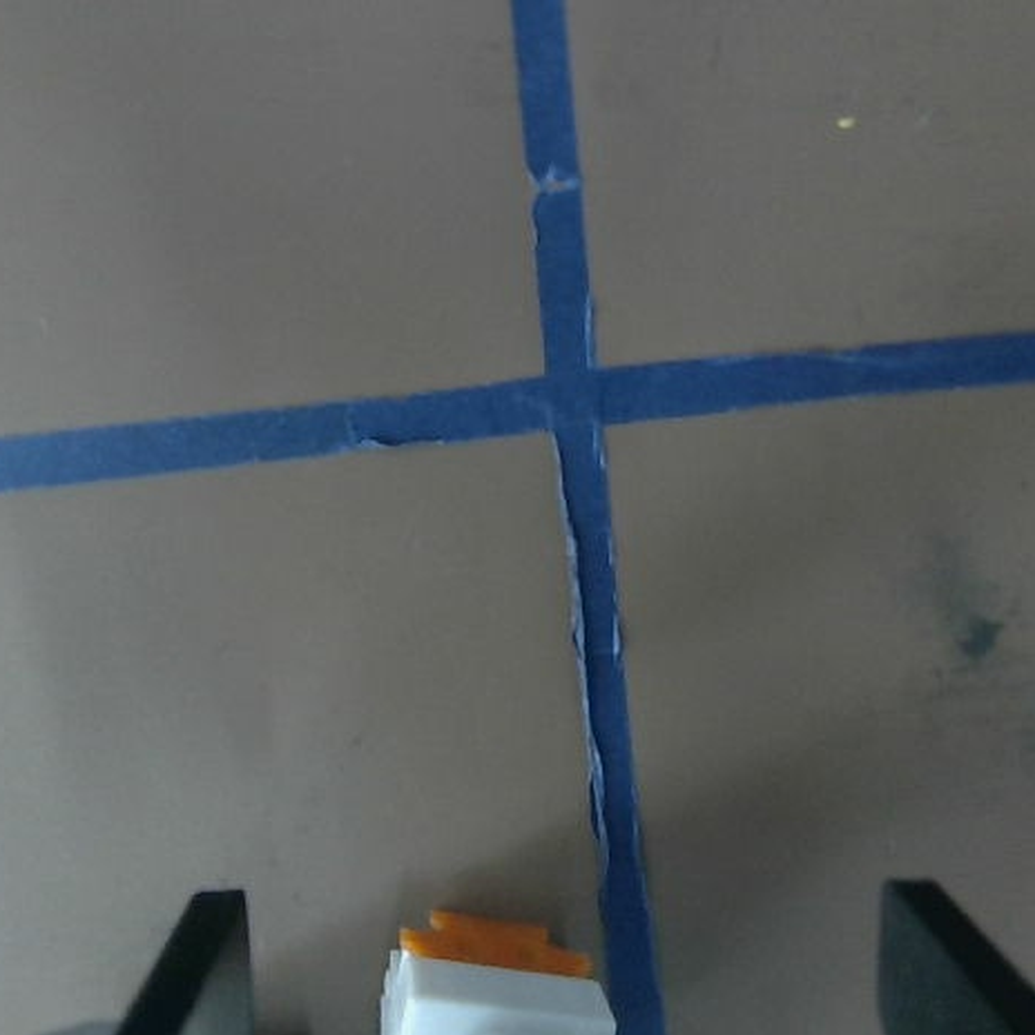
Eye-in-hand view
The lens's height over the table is 201 mm.
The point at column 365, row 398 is 0 mm above the table.
